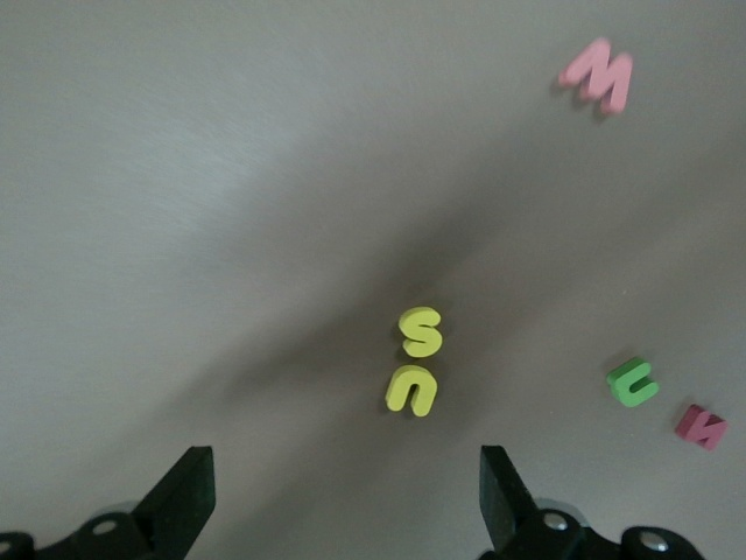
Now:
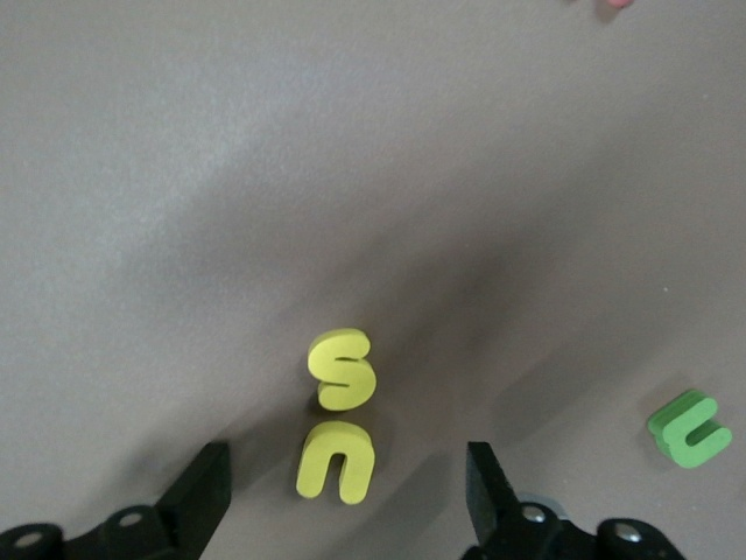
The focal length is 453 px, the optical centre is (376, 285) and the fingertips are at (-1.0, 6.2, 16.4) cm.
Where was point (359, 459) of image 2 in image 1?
[427, 388]
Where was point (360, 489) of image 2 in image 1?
[426, 407]
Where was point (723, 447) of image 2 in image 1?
[652, 394]
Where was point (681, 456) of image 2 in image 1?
[625, 399]
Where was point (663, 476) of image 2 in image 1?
[614, 413]
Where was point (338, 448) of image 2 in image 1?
[415, 381]
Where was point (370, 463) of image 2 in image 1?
[433, 391]
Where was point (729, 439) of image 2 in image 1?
[656, 389]
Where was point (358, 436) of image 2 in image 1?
[427, 374]
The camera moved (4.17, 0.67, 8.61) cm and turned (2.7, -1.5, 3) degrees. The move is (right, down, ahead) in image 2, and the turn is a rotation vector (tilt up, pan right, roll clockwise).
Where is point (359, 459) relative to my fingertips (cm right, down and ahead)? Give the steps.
Same point in image 1: (427, 388)
Lens distortion: small
With the camera's turn undone = (427, 388) rotated by (-2.7, 1.5, -3) degrees = (446, 408)
Disparity in x = 446 - 359 = 87 px
Pixels from centre = 446 - 376 = 70 px
Depth = (focal length × move right - pixels from centre × move ahead) / disparity = (453 × 4.17 - 70 × 8.61) / 87 = (1889.01 - 602.7) / 87 = 1286.31 / 87 = 14.8 cm
Right of the camera = (x - centre x) × depth / focal length = (359 - 376) × 14.8 / 453 = -0.6 cm
Down from the camera = (y - centre y) × depth / focal length = (459 - 285) × 14.8 / 453 = 5.7 cm
From the fingertips = (right, down, depth) - fingertips = (-0.6, 5.7, 14.8) - (-1.0, 6.2, 16.4) = (0.4, -0.5, -1.6) cm
Between the fingers? yes
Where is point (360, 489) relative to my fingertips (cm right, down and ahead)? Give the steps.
Same point in image 1: (426, 407)
Lens distortion: small
With the camera's turn undone = (426, 407) rotated by (-2.7, 1.5, -3) degrees = (446, 427)
Disparity in x = 446 - 360 = 86 px
Pixels from centre = 446 - 376 = 70 px
Depth = (focal length × move right - pixels from centre × move ahead) / disparity = (453 × 4.17 - 70 × 8.61) / 86 = (1889.01 - 602.7) / 86 = 1286.31 / 86 = 15.0 cm
Right of the camera = (x - centre x) × depth / focal length = (360 - 376) × 15.0 / 453 = -0.5 cm
Down from the camera = (y - centre y) × depth / focal length = (489 - 285) × 15.0 / 453 = 6.8 cm
From the fingertips = (right, down, depth) - fingertips = (-0.5, 6.8, 15.0) - (-1.0, 6.2, 16.4) = (0.5, 0.6, -1.4) cm
Between the fingers? yes
